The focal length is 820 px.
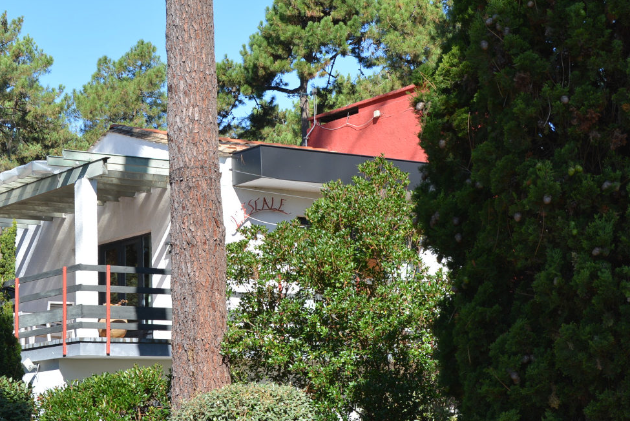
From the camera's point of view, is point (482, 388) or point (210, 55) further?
point (210, 55)

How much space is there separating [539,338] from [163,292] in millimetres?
8404

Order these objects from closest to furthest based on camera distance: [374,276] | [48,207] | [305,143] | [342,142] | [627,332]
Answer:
[627,332], [374,276], [48,207], [342,142], [305,143]

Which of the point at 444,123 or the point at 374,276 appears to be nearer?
the point at 444,123

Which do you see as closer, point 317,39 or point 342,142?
point 342,142

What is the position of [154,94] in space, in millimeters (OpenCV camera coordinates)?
(-7416, -5371, 37347)

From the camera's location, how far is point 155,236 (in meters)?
14.2

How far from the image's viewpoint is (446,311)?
5.54m

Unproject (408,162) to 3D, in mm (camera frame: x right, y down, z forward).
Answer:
(1532, -792, 13560)

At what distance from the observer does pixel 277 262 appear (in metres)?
8.43

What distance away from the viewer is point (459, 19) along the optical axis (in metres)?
5.51

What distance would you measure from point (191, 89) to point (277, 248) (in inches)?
77.6

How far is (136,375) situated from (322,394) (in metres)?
1.88

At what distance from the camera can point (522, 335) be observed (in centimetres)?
471

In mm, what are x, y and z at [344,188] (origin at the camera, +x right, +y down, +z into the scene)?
(305, -232, 8518)

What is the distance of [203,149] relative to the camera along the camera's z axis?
28.2 feet

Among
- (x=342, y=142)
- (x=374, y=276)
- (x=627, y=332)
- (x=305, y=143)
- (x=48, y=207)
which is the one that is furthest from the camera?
(x=305, y=143)

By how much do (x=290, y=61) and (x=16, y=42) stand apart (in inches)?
544

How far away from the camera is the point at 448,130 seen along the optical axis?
5.58 m

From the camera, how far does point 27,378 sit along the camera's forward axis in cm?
1210

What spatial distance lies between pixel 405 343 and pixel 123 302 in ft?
27.7

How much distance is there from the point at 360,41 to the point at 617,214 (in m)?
22.8

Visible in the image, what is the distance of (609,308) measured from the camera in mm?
4364
